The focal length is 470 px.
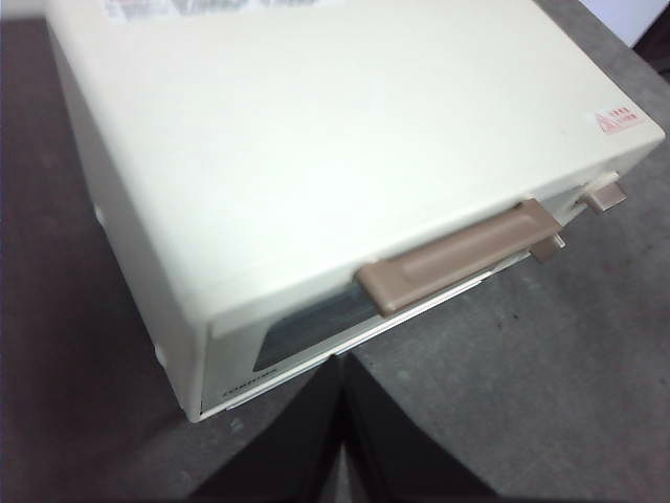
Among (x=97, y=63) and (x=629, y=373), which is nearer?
(x=97, y=63)

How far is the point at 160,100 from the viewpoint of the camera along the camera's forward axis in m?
0.232

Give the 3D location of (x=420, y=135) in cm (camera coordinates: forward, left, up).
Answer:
(26.8, -4.4, 6.6)

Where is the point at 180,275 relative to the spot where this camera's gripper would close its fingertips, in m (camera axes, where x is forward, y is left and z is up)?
(0.069, 0.067, 0.020)

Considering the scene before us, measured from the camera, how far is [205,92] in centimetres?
24.1

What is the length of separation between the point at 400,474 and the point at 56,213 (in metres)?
0.428

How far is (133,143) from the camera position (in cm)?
21.6

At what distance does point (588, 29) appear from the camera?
0.836 metres

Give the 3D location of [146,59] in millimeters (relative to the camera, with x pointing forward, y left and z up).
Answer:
(242, 100, 98)

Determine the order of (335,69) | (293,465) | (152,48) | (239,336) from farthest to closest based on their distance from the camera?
(335,69) → (152,48) → (239,336) → (293,465)

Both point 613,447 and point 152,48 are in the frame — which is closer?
point 152,48

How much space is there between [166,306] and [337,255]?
8.3 cm

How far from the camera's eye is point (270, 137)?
0.779 feet

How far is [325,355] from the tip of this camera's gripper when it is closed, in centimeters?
26.9

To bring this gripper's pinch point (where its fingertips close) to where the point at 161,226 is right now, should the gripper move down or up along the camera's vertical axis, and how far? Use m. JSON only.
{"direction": "up", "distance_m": 0.040}

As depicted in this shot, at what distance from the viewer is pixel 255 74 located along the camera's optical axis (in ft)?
0.842

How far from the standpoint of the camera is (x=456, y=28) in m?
0.335

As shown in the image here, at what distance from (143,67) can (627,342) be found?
1.699ft

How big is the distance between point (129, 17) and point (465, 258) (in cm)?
21.9

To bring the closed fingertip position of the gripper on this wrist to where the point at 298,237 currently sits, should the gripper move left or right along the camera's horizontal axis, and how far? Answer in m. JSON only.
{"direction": "left", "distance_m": 0.021}

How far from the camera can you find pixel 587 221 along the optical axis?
593 mm

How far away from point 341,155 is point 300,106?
0.037 m

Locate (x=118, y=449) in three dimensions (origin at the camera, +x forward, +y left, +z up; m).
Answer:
(0.331, 0.155, -0.136)

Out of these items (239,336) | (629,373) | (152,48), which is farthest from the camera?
(629,373)

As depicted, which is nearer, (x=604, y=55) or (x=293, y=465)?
(x=293, y=465)

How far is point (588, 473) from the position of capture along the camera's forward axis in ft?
1.363

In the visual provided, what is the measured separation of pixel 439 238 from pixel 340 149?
2.76 inches
